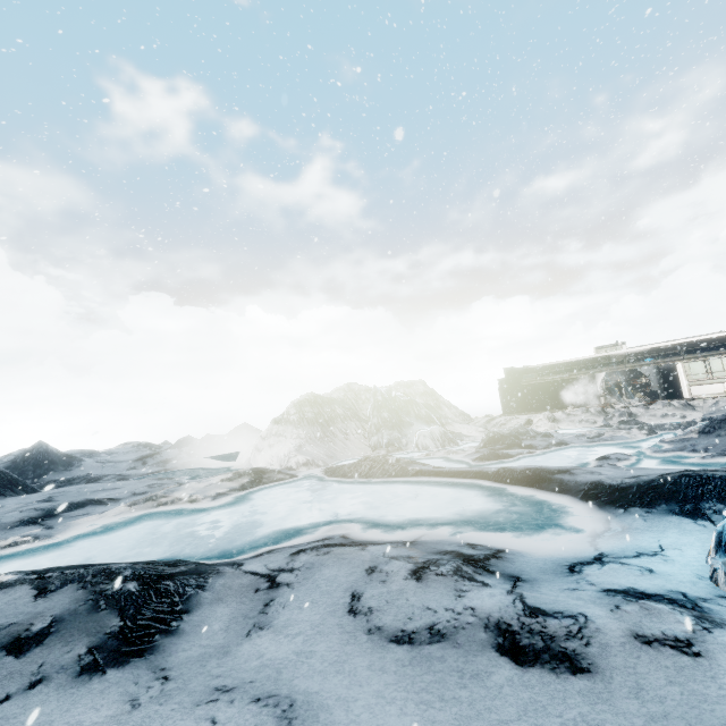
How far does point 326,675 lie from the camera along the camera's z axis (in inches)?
160

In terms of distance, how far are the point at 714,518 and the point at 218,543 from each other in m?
11.9

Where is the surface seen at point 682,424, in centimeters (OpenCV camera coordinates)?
(1818, 352, 2067)

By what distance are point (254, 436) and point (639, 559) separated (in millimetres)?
53832

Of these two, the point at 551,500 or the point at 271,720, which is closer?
the point at 271,720

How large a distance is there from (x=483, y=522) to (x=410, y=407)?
22.1 metres

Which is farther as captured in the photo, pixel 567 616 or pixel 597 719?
pixel 567 616

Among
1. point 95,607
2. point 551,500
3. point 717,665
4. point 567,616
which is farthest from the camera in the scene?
point 551,500

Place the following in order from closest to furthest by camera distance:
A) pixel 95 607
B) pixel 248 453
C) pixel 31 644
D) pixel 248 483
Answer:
pixel 31 644, pixel 95 607, pixel 248 483, pixel 248 453

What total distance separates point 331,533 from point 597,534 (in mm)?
6103

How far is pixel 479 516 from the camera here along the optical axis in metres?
10.1

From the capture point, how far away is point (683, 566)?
216 inches

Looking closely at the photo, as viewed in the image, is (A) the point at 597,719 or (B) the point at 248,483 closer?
(A) the point at 597,719

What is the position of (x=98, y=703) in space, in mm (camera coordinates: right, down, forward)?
(-2882, 3709, 3949)

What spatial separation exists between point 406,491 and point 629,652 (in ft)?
35.9

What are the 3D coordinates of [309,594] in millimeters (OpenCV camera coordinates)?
(-882, 3797, 5941)

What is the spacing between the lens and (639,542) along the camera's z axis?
670 cm

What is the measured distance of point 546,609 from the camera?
441 cm

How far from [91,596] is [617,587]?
7848mm

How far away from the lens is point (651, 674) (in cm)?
335

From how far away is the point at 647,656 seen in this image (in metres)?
3.54

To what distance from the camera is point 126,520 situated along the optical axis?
47.8 ft

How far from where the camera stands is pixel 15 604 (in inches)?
227
